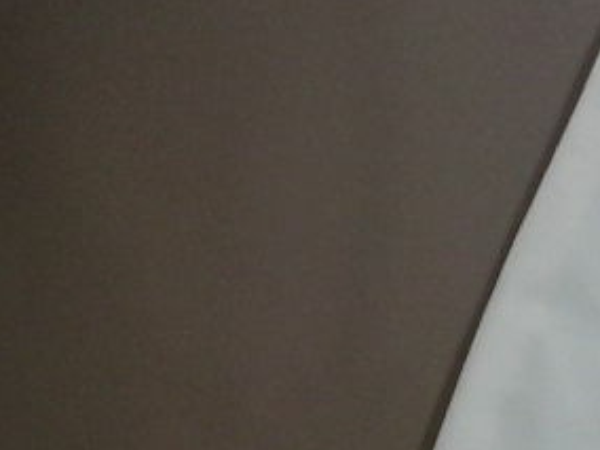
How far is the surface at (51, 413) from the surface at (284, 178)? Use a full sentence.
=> From the surface at (51, 413) to the surface at (284, 178) it is 0.062 meters.
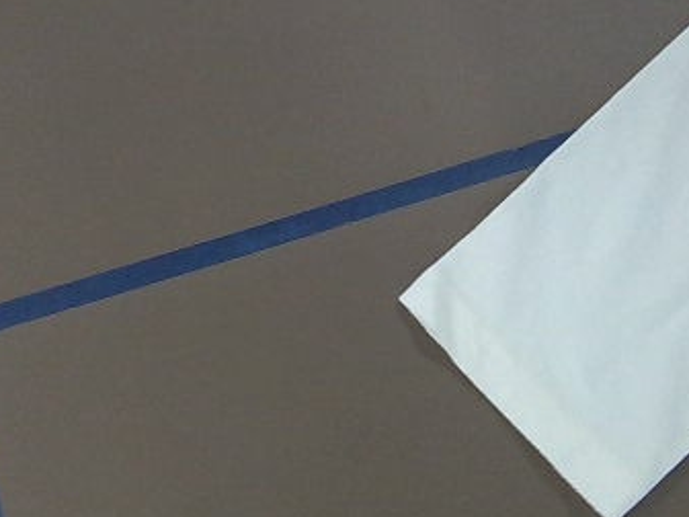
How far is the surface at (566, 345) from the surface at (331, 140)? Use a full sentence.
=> From the surface at (566, 345) to the surface at (331, 140) it is 0.123 meters.
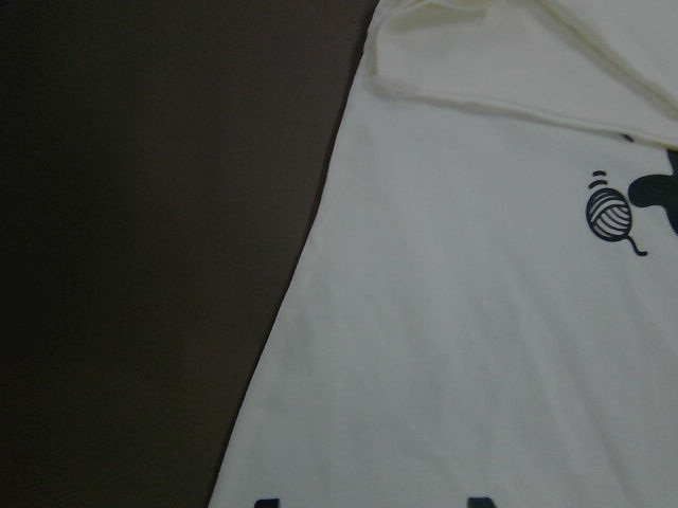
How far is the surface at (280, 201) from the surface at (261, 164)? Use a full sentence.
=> From the surface at (280, 201) to the surface at (261, 164) it is 0.020 meters.
